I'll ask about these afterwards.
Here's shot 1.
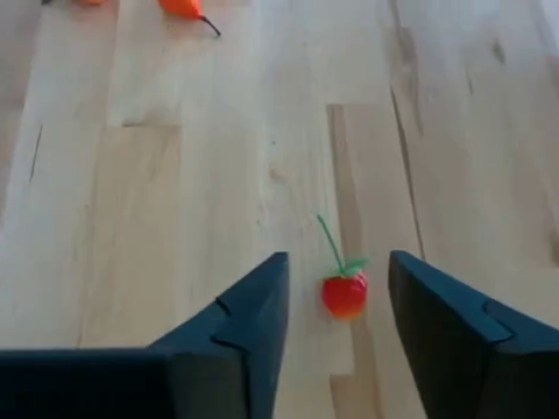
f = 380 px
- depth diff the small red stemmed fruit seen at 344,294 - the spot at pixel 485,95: -57mm
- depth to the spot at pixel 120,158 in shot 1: 220mm
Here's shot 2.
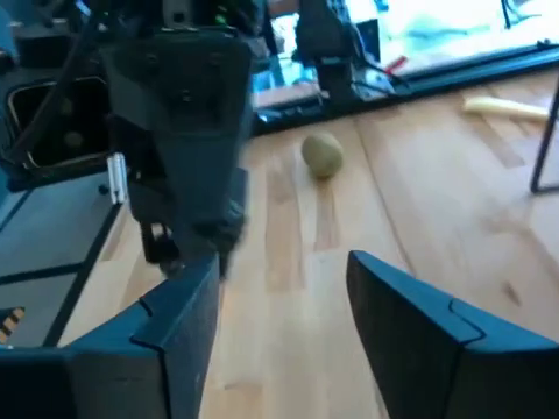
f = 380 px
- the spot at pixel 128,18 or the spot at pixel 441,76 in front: The spot at pixel 128,18
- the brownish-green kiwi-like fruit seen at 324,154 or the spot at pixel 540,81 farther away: The spot at pixel 540,81
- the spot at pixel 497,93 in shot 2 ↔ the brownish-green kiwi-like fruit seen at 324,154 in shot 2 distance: 285mm
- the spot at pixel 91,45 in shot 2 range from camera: 159mm
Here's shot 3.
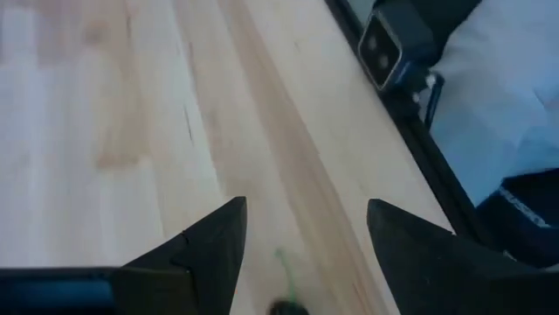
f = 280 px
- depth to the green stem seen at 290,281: 183mm
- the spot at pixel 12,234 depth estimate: 203mm
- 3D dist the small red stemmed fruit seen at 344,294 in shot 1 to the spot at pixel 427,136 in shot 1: 116mm
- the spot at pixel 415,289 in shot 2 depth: 84mm
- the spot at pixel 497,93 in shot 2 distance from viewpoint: 566mm
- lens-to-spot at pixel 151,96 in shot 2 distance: 138mm
